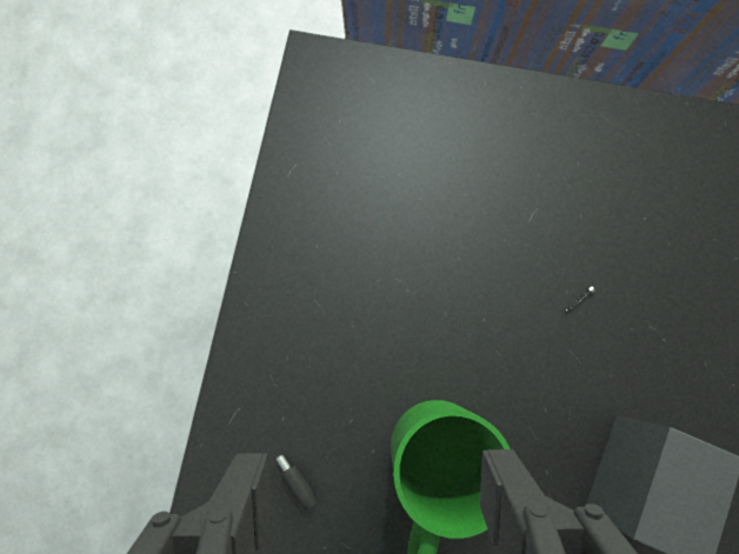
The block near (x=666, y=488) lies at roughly 0.283 metres from the camera.
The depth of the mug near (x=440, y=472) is 0.348 metres.
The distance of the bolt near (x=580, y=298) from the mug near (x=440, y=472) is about 0.162 metres.
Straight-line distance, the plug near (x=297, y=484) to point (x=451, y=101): 0.310 metres.
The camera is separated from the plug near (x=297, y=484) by 0.341 metres.
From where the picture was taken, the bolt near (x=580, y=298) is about 0.367 metres away.
